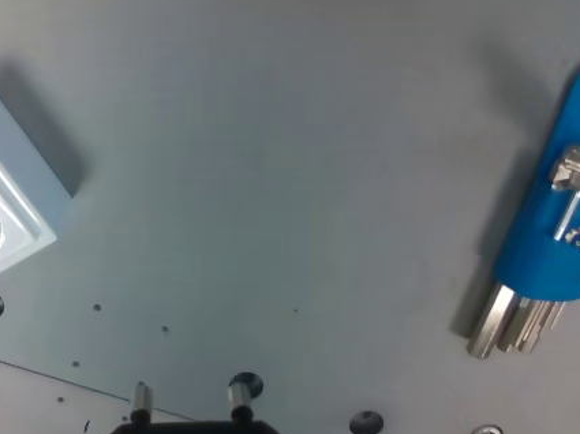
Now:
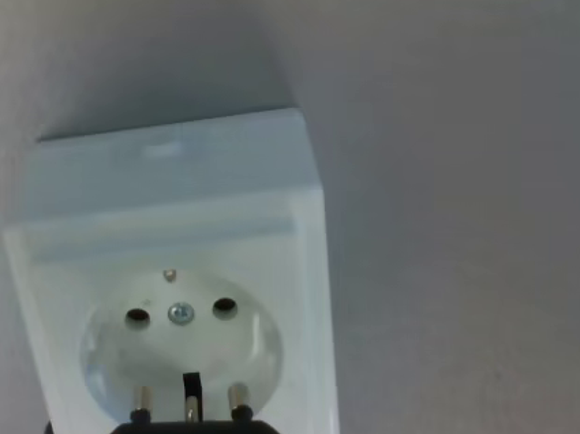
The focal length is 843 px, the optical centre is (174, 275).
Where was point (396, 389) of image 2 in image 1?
[134, 210]
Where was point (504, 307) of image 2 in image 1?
[159, 141]
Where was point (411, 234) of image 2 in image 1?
[85, 121]
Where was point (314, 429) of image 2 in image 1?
[35, 235]
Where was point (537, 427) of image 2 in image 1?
[224, 201]
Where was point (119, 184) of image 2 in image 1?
out of view
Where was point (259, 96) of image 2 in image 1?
out of view
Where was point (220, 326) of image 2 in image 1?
out of view
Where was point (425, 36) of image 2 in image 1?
[26, 21]
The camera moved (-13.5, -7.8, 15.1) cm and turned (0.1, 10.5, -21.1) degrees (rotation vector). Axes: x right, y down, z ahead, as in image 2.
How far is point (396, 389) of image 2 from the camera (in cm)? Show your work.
Same point in image 1: (134, 210)
Lens distortion: small
Without the rotation = (134, 210) rotated by (-0.1, -10.5, 21.1) degrees = (6, 171)
Parallax in x = 6 - 396 = -390 px
Pixels from centre = 6 - 174 = -168 px
Depth = (focal length * move right - pixels from centre * move ahead) / parallax = (843 * (-13.5) - (-168) * 15.1) / (-390) = (-11380.5 - (-2536.8)) / (-390) = -8843.7 / (-390) = 22.7 cm
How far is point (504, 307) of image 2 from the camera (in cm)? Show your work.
Same point in image 1: (159, 141)
Lens distortion: small
Without the rotation = (159, 141) rotated by (-0.1, -10.5, 21.1) degrees = (56, 116)
Parallax in x = 56 - 504 = -448 px
Pixels from centre = 56 - 174 = -118 px
Depth = (focal length * move right - pixels from centre * move ahead) / parallax = (843 * (-13.5) - (-118) * 15.1) / (-448) = (-11380.5 - (-1781.8)) / (-448) = -9598.7 / (-448) = 21.4 cm
